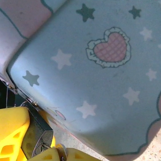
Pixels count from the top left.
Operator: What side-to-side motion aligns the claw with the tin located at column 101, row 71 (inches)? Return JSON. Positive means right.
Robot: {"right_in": 0.5}
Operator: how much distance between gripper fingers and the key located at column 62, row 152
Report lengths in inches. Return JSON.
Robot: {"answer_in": 0.4}
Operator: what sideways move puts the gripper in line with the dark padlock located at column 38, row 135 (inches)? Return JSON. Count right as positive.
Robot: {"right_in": -0.7}
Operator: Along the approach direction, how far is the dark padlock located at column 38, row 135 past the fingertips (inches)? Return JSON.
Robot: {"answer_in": 0.8}
